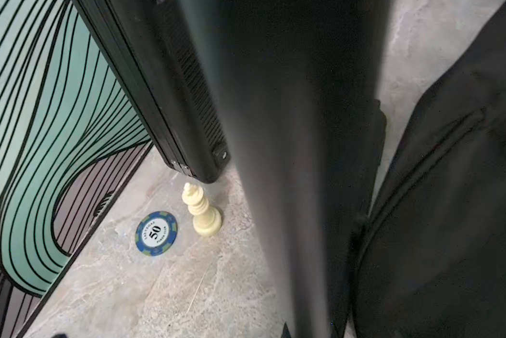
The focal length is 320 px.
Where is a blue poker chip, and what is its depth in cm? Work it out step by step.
Pixel: (156, 232)
Endpoints: (156, 211), (156, 255)
Size in the image = 255 - 211 = 44 px
Actual size ≈ 4.0 cm
Depth = focal length × actual size / size in the image = 320 × 4.0 / 44 = 29.1 cm
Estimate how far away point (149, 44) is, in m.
0.181
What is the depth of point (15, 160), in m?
0.286
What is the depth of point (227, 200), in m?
0.306
